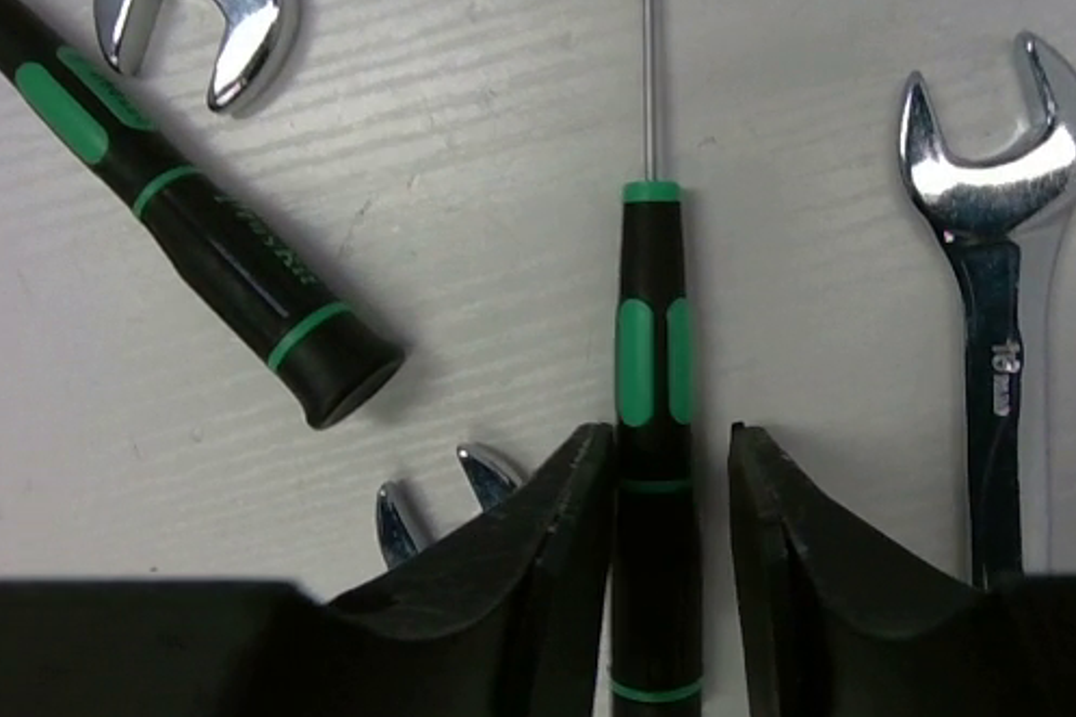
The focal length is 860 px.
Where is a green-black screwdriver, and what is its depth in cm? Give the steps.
Pixel: (659, 631)
Edges: (618, 329), (691, 329)
Span in the image = 691 - 618 = 73 px
Actual span: about 1.2 cm
Distance from the camera = focal length * actual span / span in the image = 860 * 1.2 / 73 = 14.1 cm
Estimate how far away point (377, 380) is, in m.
0.14
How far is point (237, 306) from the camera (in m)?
0.14
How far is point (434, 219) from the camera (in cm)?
14.8
